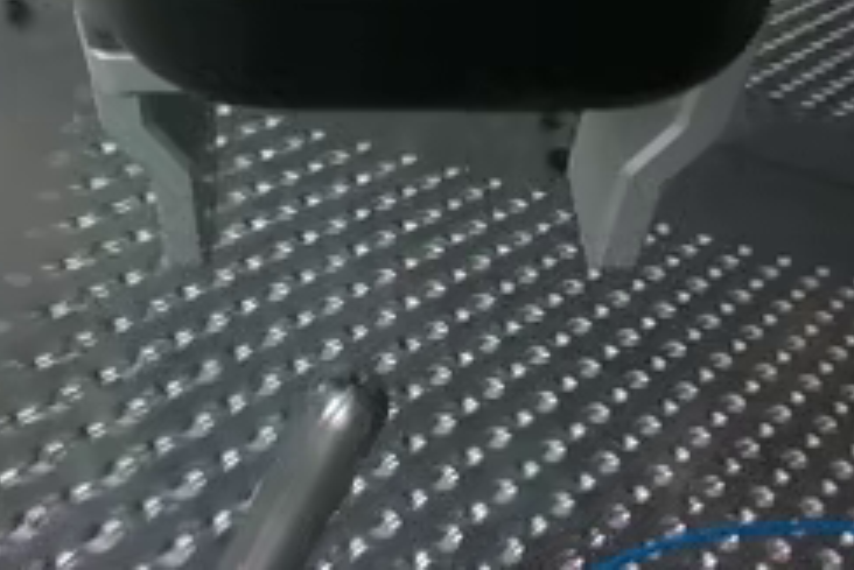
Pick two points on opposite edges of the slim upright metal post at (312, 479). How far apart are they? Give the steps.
True size ≈ 1.2 cm
Opposite edges: (273, 458), (344, 497)
Size in the image = √((344 - 273)² + (497 - 458)²) = 81 px
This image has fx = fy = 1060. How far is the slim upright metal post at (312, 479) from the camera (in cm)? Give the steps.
Depth = focal length · true size / size in the image = 1060 · 1.2 / 81 = 15.7 cm
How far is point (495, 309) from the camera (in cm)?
39.7
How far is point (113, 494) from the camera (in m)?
0.298
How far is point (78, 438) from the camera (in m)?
0.306
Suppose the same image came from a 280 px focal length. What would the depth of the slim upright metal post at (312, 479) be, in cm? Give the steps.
Depth = focal length · true size / size in the image = 280 · 1.2 / 81 = 4.1 cm
